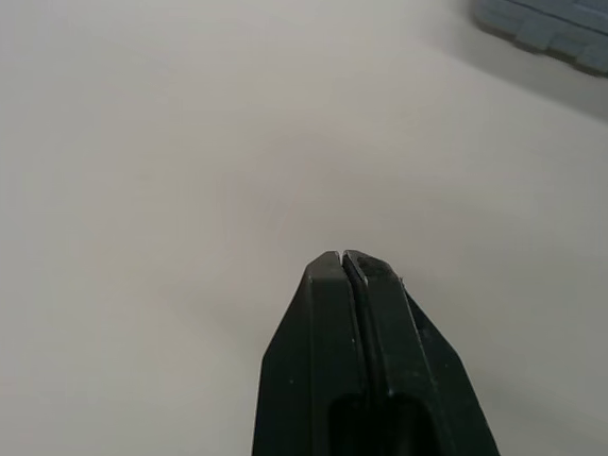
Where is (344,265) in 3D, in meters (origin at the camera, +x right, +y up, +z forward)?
(0.008, -0.008, 0.085)

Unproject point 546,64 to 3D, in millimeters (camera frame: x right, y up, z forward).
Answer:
(107, 72, 181)

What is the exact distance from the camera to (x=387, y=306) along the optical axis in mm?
69

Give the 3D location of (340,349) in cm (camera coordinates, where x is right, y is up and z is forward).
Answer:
(0.6, -1.8, 6.2)

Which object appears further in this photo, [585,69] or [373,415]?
[585,69]

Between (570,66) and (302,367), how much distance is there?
0.189 metres

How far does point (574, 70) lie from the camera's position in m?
0.179

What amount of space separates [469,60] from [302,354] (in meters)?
0.169

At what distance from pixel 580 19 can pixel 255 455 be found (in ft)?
0.632

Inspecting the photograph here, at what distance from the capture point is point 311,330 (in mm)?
66

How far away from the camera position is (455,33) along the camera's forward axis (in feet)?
0.612

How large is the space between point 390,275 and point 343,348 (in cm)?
2.0

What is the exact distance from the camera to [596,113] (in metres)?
0.173

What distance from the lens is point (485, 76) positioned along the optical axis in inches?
7.13

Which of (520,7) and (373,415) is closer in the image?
(373,415)

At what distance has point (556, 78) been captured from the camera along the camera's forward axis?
0.179 meters

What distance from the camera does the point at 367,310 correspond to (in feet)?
0.225

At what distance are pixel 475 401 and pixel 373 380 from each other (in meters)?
0.015

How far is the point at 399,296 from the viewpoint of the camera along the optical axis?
72 millimetres

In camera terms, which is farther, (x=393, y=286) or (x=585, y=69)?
(x=585, y=69)
